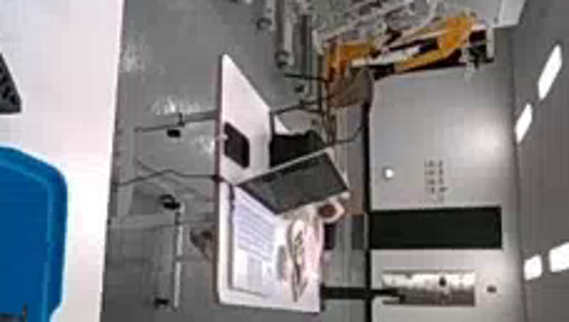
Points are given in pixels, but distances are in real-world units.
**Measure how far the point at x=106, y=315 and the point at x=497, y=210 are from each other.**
6550 mm

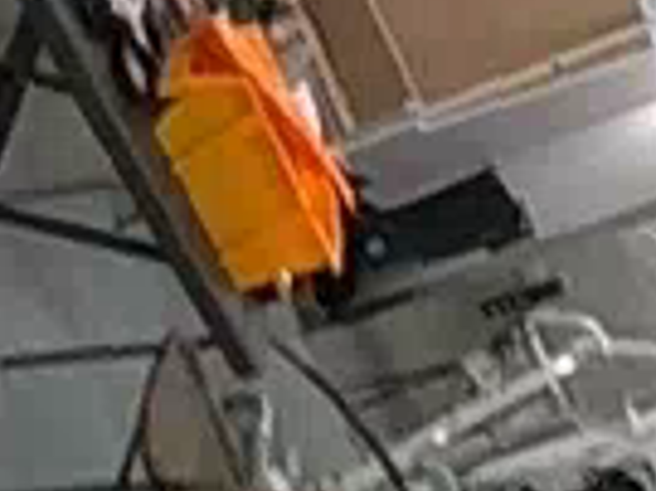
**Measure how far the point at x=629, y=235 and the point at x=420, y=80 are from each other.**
1937 mm

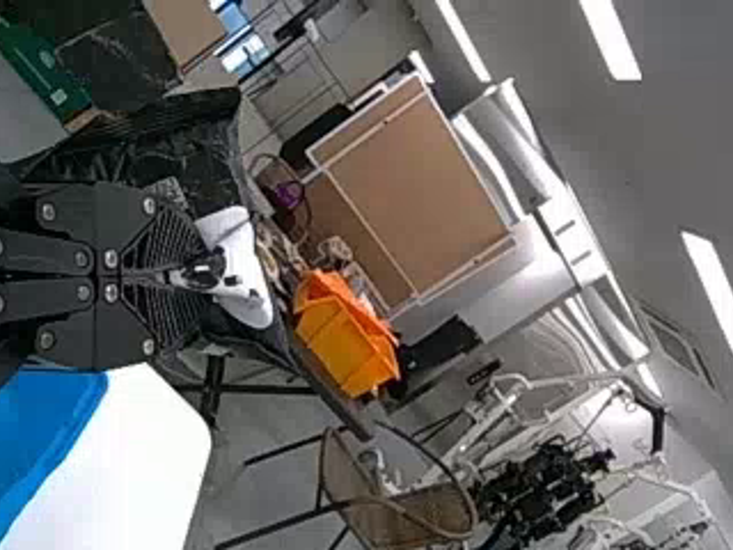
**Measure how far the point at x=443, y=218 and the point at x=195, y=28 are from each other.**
2069 mm

